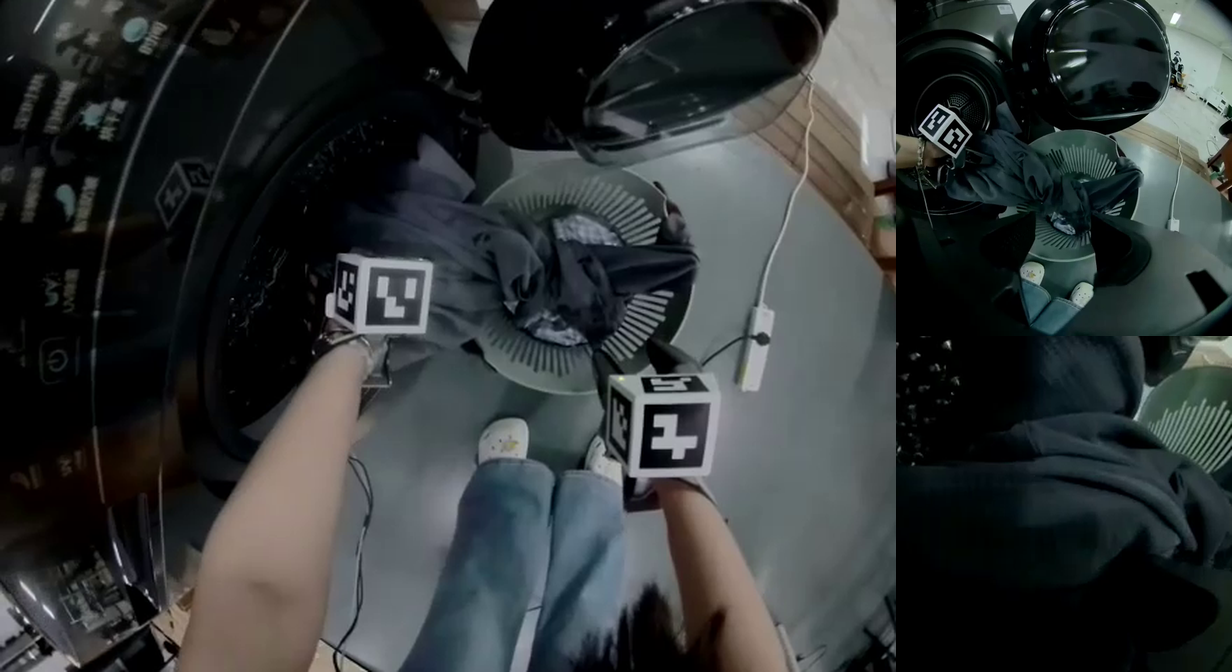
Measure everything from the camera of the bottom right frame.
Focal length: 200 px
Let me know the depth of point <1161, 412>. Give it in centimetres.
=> Roughly 27.4 centimetres.
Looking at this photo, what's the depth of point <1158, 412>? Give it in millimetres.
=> Roughly 269 millimetres.
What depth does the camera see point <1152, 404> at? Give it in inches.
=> Roughly 8.8 inches.
